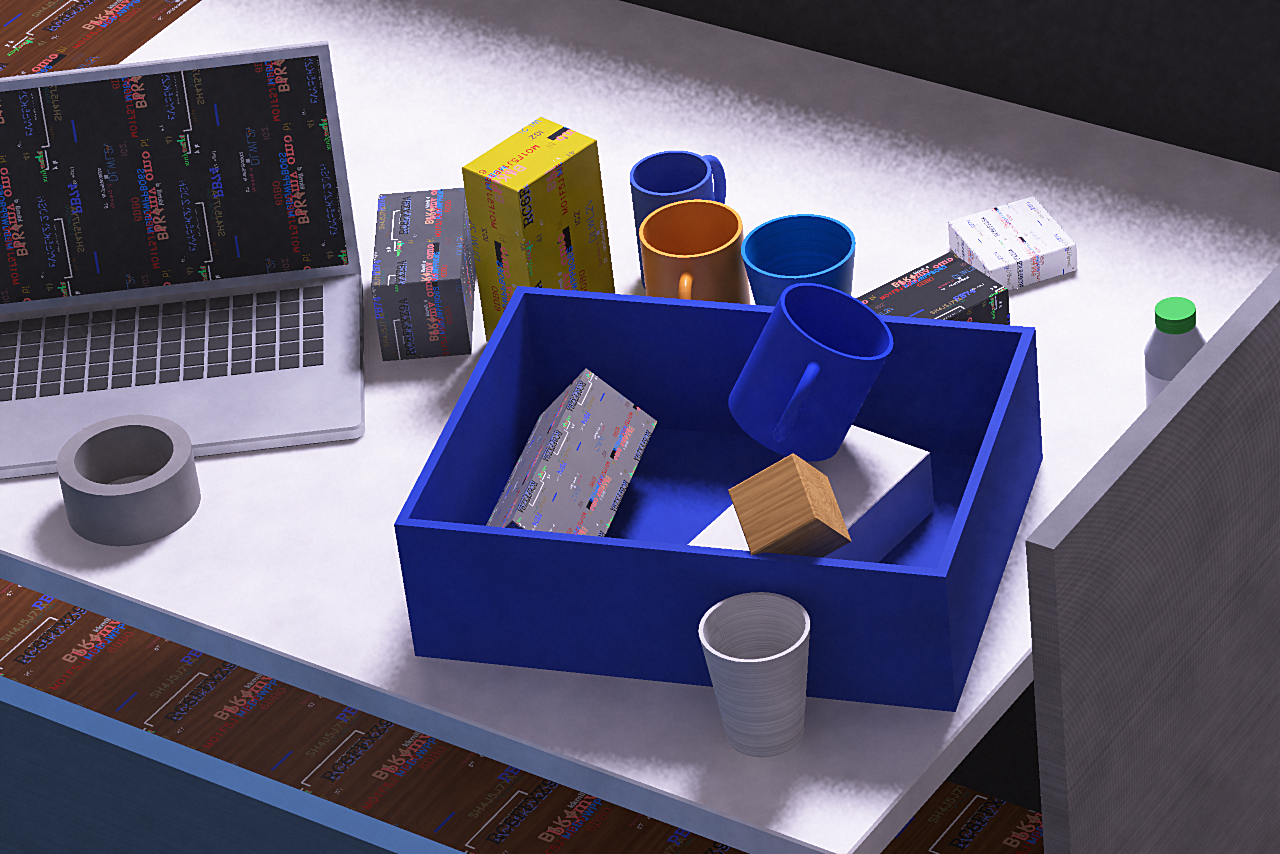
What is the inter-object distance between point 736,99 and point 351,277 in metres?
0.398

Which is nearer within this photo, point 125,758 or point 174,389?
point 125,758

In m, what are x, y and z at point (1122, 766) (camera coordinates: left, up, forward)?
(-0.313, -0.220, 2.960)

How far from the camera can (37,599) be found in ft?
15.477

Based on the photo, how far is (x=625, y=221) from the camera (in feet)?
12.259

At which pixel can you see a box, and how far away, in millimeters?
(1014, 244), 3609 millimeters

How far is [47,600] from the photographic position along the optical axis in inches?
185.60

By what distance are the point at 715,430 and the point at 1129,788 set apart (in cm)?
61.1

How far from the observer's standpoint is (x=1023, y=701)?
422.3 cm

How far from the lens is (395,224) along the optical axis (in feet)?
11.919

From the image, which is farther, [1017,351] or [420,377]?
[420,377]

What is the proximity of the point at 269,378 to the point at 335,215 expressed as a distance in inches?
6.46

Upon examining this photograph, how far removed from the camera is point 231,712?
4.536 m

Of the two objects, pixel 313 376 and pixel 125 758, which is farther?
pixel 313 376

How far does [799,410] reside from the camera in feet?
10.687

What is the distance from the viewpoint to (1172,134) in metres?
3.744

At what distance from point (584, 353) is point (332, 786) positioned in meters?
1.071

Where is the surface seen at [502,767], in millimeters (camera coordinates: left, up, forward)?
(133, -330, 4426)
